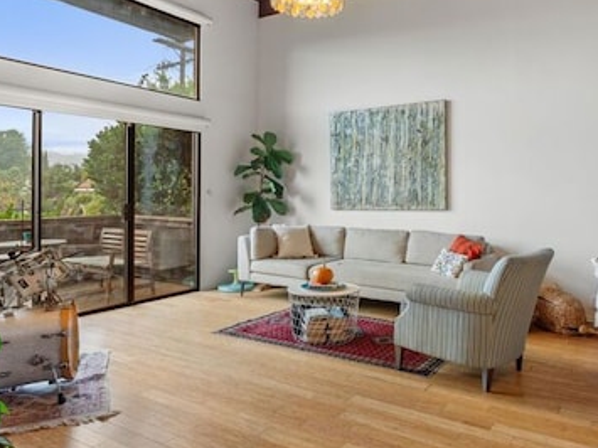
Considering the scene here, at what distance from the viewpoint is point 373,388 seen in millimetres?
3099

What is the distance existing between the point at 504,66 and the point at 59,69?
14.7 ft

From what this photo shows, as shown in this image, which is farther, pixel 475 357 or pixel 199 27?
pixel 199 27

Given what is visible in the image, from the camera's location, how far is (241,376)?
3.39 metres

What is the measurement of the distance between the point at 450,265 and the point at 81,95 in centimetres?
403

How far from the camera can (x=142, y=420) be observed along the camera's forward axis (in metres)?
2.84

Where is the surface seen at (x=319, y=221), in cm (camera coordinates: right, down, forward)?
(31, -5, 635)

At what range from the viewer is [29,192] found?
4.70 m

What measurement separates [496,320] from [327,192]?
3.63m

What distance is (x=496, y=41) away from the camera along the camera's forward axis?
4.78 metres

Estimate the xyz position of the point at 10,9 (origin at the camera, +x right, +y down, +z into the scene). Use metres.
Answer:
(-2.54, -1.94, 4.47)

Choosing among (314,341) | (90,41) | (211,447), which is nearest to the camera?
(211,447)

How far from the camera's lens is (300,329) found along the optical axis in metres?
4.10

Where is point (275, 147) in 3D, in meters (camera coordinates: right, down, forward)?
(-0.29, -1.09, 6.67)

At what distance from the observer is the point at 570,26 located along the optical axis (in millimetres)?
4338

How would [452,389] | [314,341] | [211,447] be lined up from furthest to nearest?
[314,341], [452,389], [211,447]

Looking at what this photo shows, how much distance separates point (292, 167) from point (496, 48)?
307 cm

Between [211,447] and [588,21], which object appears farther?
[588,21]

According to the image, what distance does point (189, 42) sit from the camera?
600 cm

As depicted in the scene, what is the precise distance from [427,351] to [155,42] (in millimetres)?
4649

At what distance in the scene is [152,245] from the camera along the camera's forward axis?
18.8 feet

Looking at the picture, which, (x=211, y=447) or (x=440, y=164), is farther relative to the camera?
(x=440, y=164)

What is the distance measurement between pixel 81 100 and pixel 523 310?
445cm
